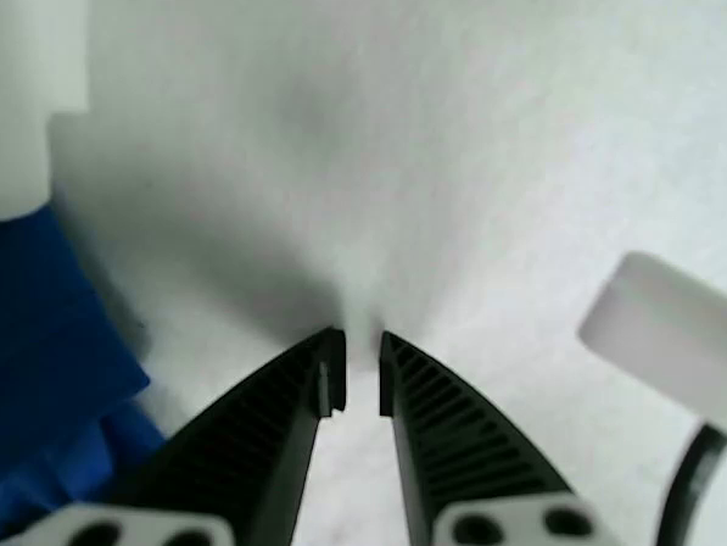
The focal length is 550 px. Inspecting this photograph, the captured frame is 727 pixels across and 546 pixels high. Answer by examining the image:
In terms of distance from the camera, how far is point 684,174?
126 mm

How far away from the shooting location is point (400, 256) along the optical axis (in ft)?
0.422

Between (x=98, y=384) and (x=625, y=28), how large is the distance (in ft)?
0.440

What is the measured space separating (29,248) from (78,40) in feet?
0.140

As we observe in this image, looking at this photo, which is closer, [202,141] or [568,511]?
[568,511]

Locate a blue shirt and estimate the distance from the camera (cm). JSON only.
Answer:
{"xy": [48, 380], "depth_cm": 11.6}

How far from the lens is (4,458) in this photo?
11.5 centimetres

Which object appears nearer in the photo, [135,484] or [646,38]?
[135,484]

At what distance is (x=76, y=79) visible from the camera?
0.362ft

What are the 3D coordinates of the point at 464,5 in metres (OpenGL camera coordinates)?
(0.020, 0.054, -0.110)

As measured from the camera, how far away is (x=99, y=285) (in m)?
0.126

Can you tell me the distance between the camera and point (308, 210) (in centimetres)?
12.3

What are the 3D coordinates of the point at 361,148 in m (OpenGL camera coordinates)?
(-0.001, 0.027, -0.119)

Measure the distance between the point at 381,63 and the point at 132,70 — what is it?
0.050 meters

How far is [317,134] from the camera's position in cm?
11.7

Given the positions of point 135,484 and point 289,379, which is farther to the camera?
point 289,379

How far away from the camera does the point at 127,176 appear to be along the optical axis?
0.117 metres

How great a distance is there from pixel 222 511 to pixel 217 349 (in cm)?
5.8
